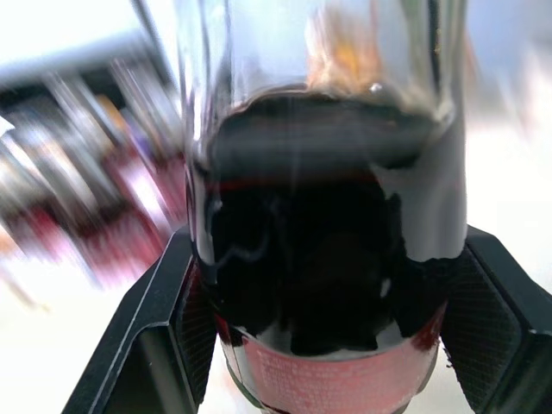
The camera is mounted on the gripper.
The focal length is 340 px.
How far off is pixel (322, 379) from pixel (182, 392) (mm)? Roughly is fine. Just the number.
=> 27
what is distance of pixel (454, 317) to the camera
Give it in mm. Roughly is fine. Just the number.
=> 69
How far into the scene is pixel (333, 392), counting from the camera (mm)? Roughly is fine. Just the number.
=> 62
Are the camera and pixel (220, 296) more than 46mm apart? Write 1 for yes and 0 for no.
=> 1
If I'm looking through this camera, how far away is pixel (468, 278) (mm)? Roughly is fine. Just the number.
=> 66
